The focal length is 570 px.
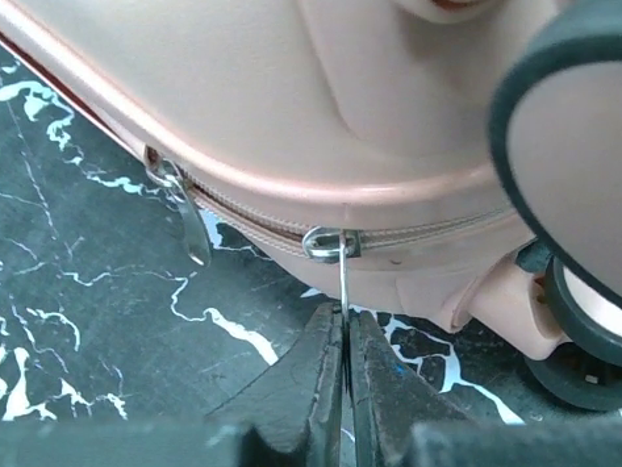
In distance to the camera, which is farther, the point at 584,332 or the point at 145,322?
the point at 145,322

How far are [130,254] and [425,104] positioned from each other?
9.24 inches

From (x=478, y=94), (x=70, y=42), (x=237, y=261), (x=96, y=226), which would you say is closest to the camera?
(x=478, y=94)

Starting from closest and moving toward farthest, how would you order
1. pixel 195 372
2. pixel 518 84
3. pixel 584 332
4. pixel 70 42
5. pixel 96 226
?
pixel 518 84
pixel 70 42
pixel 584 332
pixel 195 372
pixel 96 226

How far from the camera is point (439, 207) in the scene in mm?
117

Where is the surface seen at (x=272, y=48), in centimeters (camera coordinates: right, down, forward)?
(-0.6, -3.0, 9.3)

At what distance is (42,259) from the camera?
311mm

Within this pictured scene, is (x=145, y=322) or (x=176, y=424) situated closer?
(x=176, y=424)

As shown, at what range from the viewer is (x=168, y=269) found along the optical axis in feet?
0.948

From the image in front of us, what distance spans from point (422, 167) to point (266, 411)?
5.5 centimetres

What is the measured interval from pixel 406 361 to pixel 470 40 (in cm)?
17.6

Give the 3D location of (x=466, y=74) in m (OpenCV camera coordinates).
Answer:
(0.025, -0.025, 0.089)

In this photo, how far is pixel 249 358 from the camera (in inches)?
10.13

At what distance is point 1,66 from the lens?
392 mm

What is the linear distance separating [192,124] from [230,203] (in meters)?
0.031

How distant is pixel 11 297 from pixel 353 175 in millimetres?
255

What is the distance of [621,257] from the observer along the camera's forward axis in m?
0.076

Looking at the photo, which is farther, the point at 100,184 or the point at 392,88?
the point at 100,184

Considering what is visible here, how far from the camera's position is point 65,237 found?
314mm

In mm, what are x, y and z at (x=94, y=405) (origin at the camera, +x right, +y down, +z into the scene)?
(-99, 79, 266)

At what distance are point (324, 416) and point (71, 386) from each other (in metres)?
0.229

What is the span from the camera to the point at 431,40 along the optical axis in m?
0.084

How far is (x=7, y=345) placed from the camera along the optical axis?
29.3 cm
